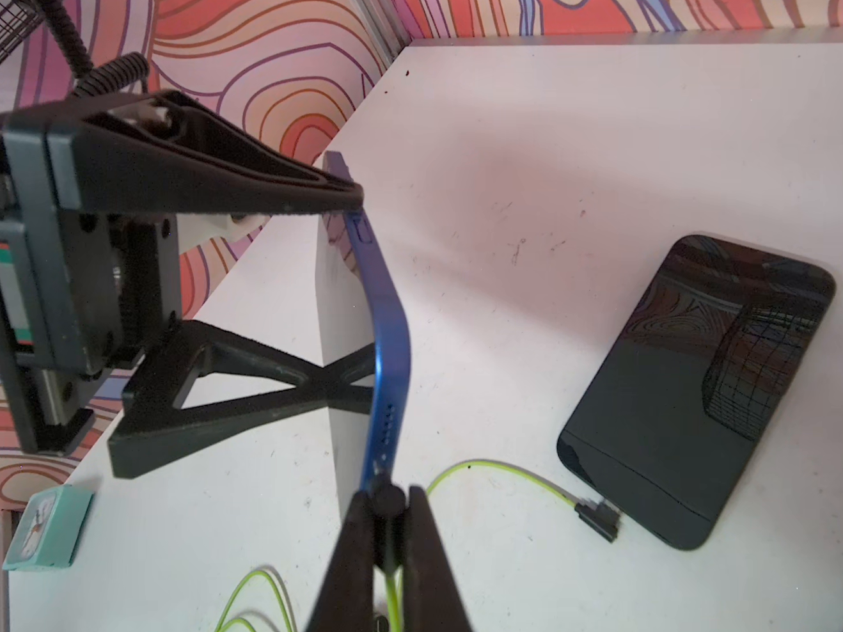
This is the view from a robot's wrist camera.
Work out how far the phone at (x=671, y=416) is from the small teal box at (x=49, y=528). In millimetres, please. around 494 mm
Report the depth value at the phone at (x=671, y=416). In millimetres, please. around 219 mm
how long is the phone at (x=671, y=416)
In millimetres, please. around 151 mm
